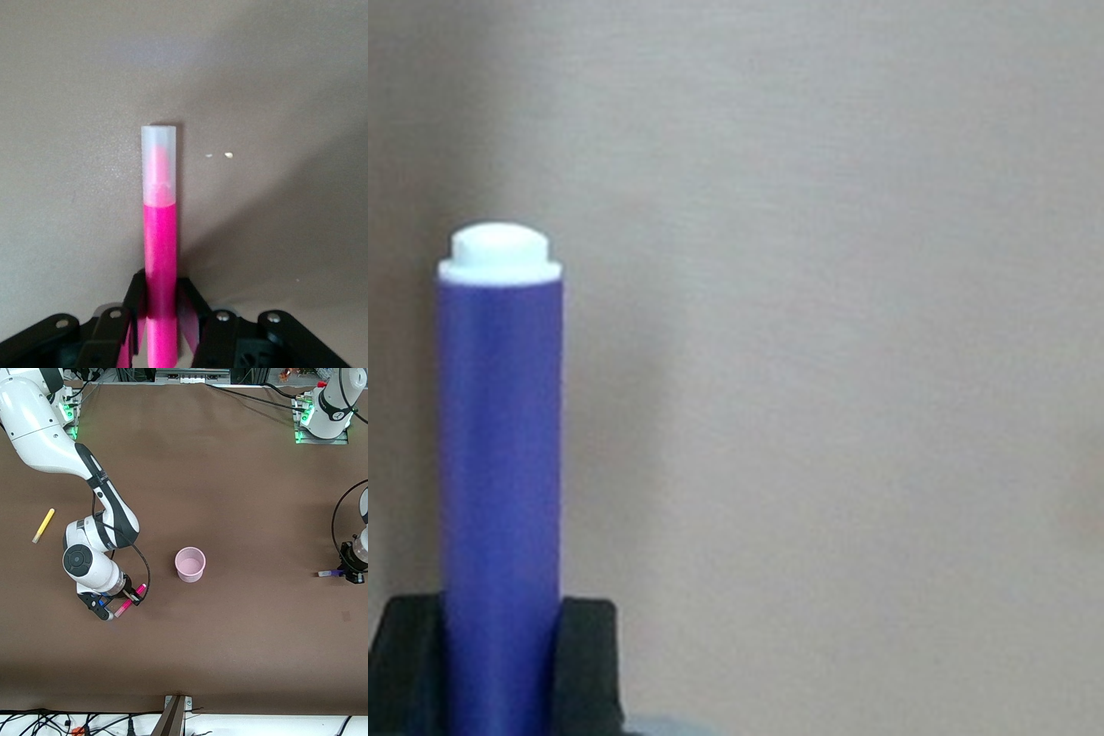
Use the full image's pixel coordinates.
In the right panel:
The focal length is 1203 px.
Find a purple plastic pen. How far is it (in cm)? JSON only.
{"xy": [496, 487], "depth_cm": 14.7}
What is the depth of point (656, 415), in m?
0.21
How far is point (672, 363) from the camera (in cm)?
20.6
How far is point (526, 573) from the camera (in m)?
0.15
